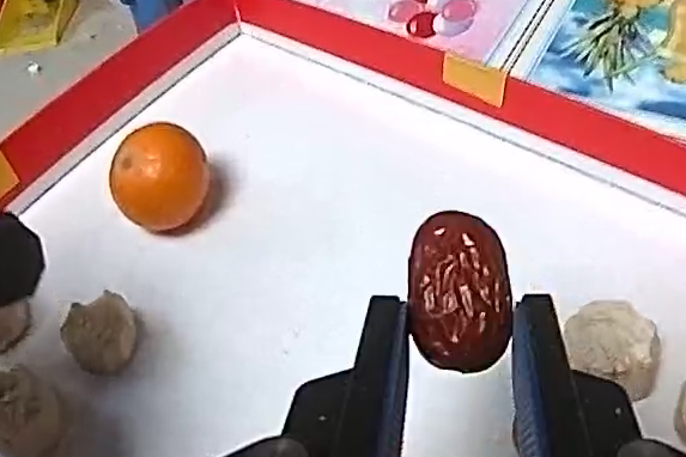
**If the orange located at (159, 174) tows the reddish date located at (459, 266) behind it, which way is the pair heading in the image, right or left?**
Left

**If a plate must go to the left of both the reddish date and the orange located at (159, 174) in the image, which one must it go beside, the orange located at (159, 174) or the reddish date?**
The orange

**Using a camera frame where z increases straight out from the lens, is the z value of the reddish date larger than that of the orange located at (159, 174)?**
No

